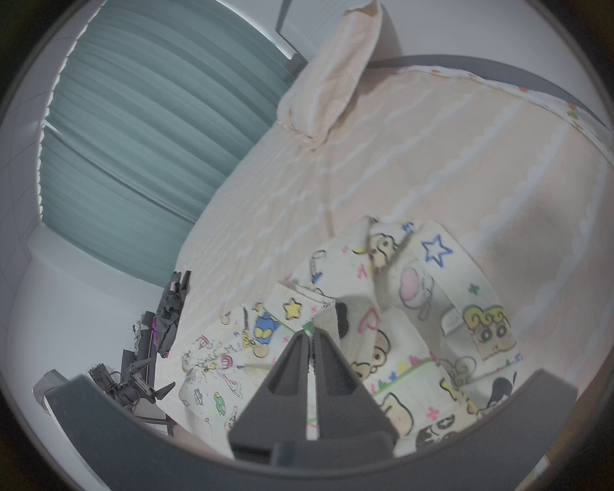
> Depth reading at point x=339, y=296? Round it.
Approx. 14 centimetres.
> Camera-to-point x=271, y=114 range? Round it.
Approx. 116 centimetres.
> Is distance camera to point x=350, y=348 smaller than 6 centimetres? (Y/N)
N.
